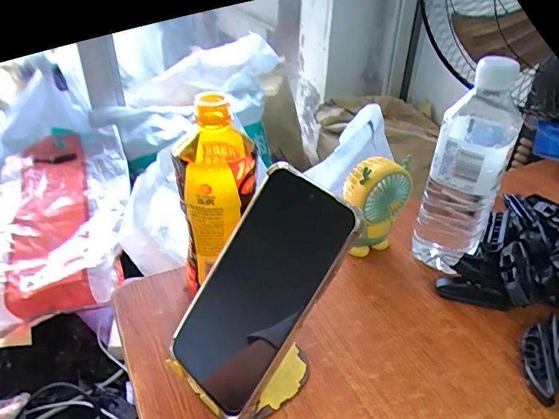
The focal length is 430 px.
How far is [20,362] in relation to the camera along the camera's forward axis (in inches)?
28.96

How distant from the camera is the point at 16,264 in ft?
2.39

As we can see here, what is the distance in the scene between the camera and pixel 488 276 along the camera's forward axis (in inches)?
16.54

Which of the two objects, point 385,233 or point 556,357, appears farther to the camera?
point 385,233

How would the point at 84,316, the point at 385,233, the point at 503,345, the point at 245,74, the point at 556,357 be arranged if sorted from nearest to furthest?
the point at 556,357 → the point at 503,345 → the point at 385,233 → the point at 84,316 → the point at 245,74

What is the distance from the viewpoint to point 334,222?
35.7cm

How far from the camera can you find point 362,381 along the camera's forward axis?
1.156 feet

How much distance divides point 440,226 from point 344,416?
22.7 centimetres

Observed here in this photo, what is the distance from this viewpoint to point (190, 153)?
0.39m

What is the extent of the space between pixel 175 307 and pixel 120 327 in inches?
2.06

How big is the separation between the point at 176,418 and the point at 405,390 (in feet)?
0.59

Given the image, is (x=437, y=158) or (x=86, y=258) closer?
(x=437, y=158)

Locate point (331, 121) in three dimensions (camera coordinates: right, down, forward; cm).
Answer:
(15.3, -25.7, 126.6)

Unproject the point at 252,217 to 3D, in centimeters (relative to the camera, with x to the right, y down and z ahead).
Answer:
(-2.0, 0.6, 31.6)

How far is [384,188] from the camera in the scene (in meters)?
0.43

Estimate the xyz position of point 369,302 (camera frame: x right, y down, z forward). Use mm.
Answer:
(89, 92, 427)

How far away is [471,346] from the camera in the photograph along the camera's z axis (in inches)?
15.12

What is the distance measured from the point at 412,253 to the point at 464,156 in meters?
0.14

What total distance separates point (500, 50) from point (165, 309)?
537 millimetres

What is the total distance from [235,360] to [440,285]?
21.5 cm

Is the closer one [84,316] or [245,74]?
[84,316]

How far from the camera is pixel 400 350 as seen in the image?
1.243 feet

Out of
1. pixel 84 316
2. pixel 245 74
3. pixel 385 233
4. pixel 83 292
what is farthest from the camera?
pixel 245 74
